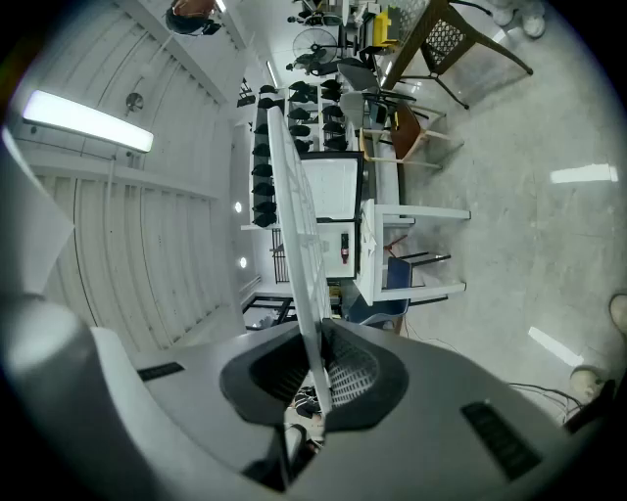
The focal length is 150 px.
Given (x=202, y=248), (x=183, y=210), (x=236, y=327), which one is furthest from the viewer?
(x=236, y=327)

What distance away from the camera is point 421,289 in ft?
2.590

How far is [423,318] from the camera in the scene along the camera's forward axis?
127.5 centimetres

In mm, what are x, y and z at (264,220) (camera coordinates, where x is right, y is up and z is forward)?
(-566, 311, 1571)

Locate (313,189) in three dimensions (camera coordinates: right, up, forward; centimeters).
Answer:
(-0.8, 33.3, 79.4)

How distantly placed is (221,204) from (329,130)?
7.136ft

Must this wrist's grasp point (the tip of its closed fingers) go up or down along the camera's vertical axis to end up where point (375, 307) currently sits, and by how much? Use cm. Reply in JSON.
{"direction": "down", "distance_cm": 42.4}

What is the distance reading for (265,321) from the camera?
4962mm

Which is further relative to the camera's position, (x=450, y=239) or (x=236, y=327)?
(x=236, y=327)

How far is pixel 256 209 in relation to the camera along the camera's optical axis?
1.601 meters

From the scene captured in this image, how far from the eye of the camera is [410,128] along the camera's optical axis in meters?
0.723

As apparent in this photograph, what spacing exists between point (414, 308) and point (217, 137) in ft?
13.563

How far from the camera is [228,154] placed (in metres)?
2.387

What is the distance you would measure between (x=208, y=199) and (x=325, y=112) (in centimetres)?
219.7

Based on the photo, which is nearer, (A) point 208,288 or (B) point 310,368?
(B) point 310,368

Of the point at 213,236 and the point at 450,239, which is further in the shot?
the point at 213,236

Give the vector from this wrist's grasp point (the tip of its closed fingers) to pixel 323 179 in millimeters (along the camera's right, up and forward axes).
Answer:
(53, 429, 652)

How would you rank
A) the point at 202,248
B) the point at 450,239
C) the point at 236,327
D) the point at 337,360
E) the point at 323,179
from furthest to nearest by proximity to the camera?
the point at 236,327
the point at 202,248
the point at 450,239
the point at 323,179
the point at 337,360

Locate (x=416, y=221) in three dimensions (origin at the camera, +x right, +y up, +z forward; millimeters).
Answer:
(1095, 293, 1405)

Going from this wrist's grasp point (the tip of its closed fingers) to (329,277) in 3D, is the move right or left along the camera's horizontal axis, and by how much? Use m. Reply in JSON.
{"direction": "right", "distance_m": 0.105}

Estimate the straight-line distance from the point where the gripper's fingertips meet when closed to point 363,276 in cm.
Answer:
87.9

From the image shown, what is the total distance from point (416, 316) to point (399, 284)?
796 millimetres

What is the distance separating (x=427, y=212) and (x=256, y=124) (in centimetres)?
209.1

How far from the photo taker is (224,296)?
2453 mm

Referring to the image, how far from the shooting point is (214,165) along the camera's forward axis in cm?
215.3

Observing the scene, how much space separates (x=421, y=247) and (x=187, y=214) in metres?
3.047

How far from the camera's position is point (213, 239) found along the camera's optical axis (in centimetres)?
233.4
